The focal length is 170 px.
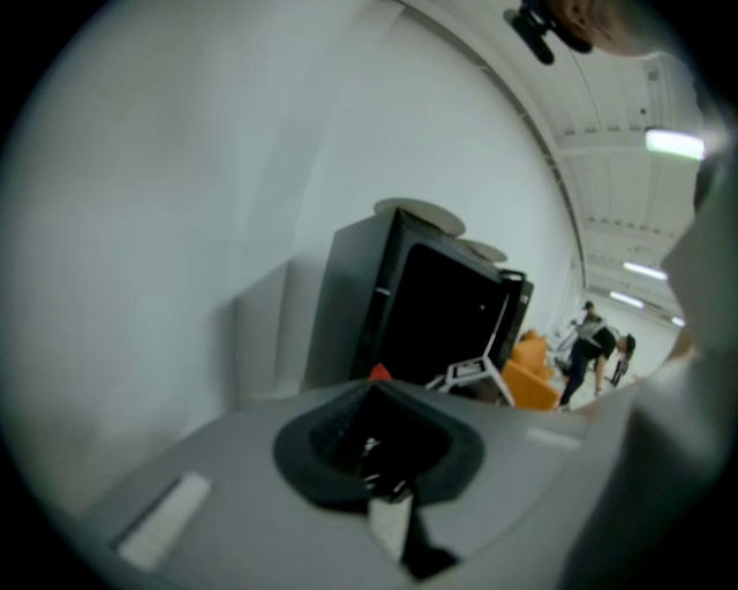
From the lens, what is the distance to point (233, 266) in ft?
1.36

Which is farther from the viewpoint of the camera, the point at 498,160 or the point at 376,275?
the point at 498,160

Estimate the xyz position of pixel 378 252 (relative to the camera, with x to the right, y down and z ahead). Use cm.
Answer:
(1.0, -5.5, 22.0)

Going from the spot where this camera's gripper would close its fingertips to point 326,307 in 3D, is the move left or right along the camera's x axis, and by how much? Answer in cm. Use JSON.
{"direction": "left", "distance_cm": 11.6}

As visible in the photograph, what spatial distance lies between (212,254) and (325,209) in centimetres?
35.5

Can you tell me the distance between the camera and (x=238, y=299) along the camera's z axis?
464 mm

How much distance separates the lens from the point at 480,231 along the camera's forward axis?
82.3 centimetres

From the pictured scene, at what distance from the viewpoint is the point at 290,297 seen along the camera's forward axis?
547mm

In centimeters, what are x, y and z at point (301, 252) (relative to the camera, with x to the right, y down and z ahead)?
(-22.2, -13.7, 52.6)

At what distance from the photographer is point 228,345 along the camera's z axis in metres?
0.44

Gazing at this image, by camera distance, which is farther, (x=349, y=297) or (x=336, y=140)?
(x=336, y=140)

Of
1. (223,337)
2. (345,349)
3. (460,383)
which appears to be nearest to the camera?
(460,383)

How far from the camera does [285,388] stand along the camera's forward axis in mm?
613

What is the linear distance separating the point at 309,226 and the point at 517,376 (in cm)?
177.2

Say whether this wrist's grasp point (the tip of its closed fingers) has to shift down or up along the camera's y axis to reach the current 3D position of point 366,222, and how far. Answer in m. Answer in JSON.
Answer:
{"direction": "up", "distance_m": 0.178}

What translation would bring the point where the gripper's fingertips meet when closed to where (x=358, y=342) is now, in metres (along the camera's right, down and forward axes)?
(-0.025, 0.011, 0.120)

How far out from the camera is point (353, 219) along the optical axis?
0.56 metres

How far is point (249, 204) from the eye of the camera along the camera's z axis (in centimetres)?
40.3

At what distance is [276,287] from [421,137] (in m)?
0.83

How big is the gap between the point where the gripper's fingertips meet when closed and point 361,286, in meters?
0.16

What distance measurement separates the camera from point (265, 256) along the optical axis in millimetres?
474

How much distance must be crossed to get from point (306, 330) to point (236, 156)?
0.54 meters

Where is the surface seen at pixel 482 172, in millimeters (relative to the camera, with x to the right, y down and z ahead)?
(620, -687, 743)

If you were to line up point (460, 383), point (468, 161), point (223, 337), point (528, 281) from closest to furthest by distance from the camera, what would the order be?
point (460, 383), point (528, 281), point (223, 337), point (468, 161)

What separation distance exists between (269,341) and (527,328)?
231.5cm

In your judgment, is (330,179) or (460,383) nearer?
(460,383)

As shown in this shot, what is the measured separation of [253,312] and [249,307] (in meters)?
0.02
